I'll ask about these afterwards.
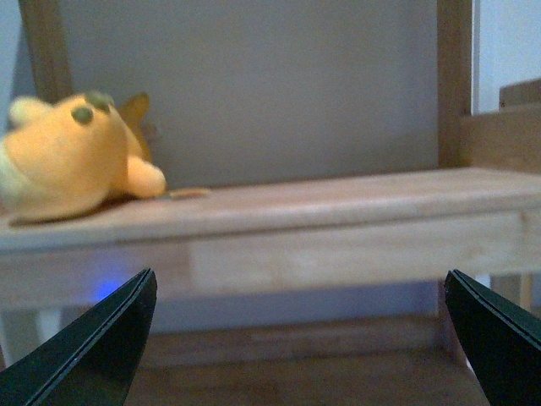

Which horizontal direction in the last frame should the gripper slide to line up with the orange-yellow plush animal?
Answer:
left
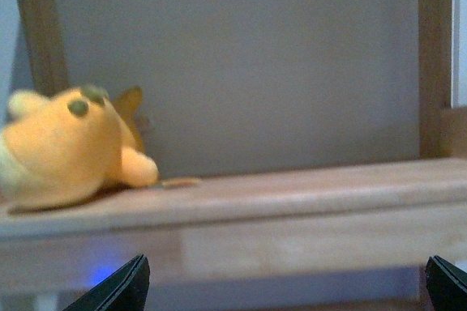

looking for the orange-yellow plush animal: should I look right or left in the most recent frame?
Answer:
left
